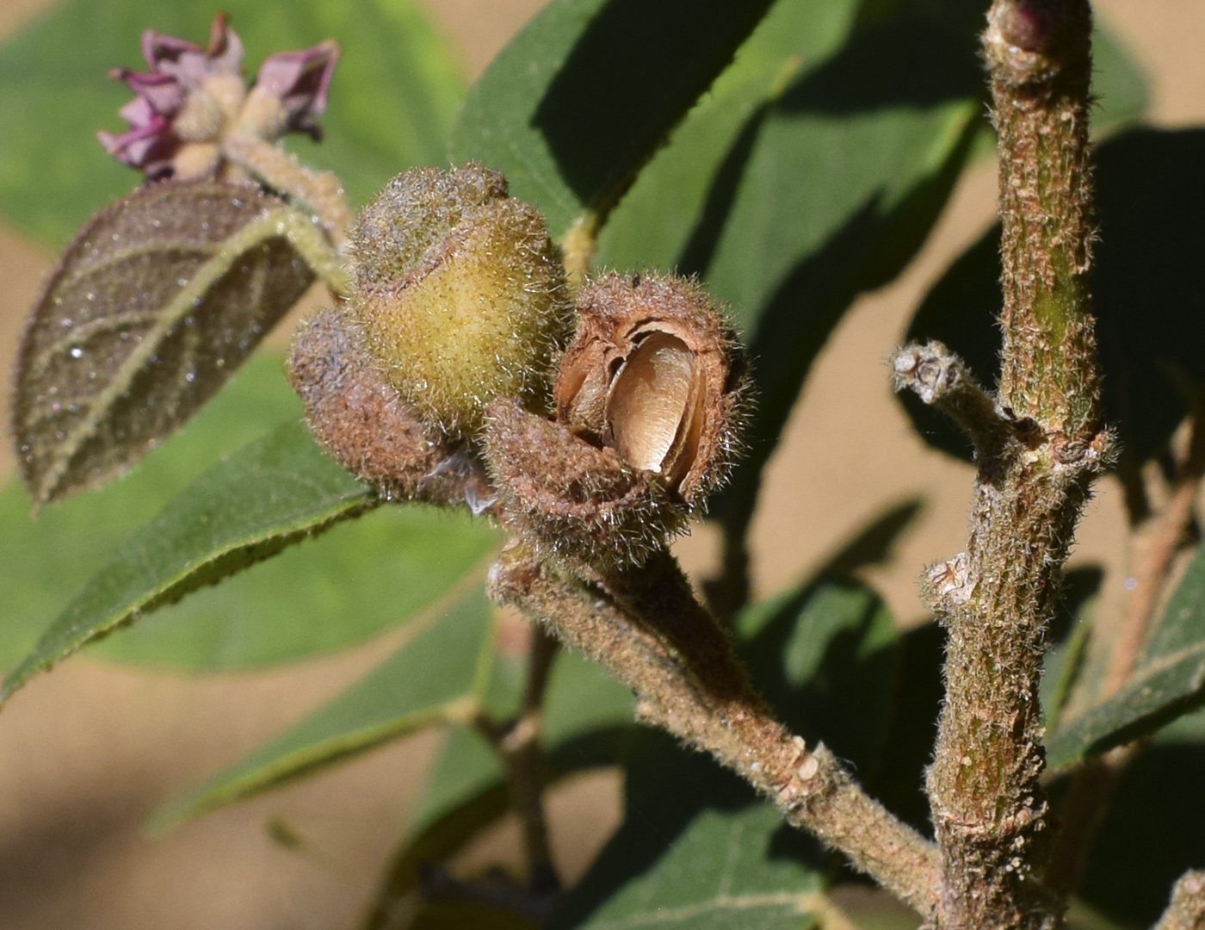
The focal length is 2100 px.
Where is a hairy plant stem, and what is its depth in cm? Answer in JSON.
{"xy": [714, 706], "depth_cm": 8.1}
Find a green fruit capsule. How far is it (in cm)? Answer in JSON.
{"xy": [460, 294], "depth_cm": 7.4}
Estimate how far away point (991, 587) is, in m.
0.072
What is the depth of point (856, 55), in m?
0.113
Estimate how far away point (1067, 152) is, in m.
0.068
